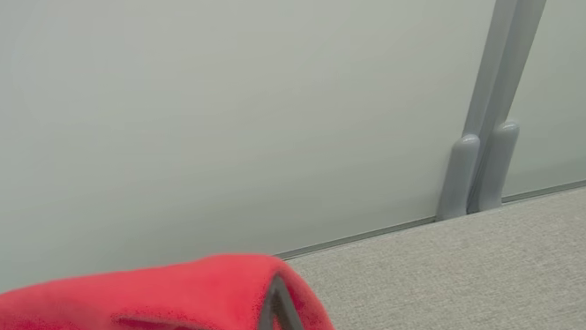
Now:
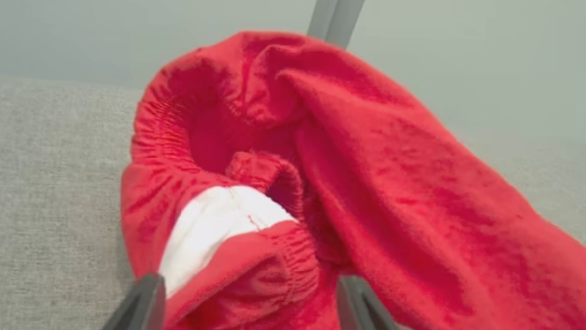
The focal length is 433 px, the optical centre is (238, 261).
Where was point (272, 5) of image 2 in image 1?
[442, 59]
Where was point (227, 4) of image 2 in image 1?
[393, 76]
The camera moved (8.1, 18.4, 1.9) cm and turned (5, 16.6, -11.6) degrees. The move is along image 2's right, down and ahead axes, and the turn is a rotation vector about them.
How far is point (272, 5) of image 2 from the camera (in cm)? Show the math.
Match in image 1: (442, 59)
Lens distortion: small
Without the rotation = (442, 59) rotated by (-5, -16.6, 11.6) degrees = (328, 147)
Parallax in y = 147 − 5 = 142 px
Pixels from centre = 147 − 261 = -114 px
Depth = (focal length × move down − pixels from centre × move ahead) / parallax = (433 × 18.4 − (-114) × 1.9) / 142 = (7967.2 − (-216.6)) / 142 = 8183.8 / 142 = 57.6 cm
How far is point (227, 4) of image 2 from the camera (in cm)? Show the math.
Match in image 1: (393, 76)
Lens distortion: small
Without the rotation = (393, 76) rotated by (-5, -16.6, 11.6) degrees = (286, 149)
Parallax in y = 149 − 4 = 145 px
Pixels from centre = 149 − 261 = -112 px
Depth = (focal length × move down − pixels from centre × move ahead) / parallax = (433 × 18.4 − (-112) × 1.9) / 145 = (7967.2 − (-212.8)) / 145 = 8180 / 145 = 56.4 cm
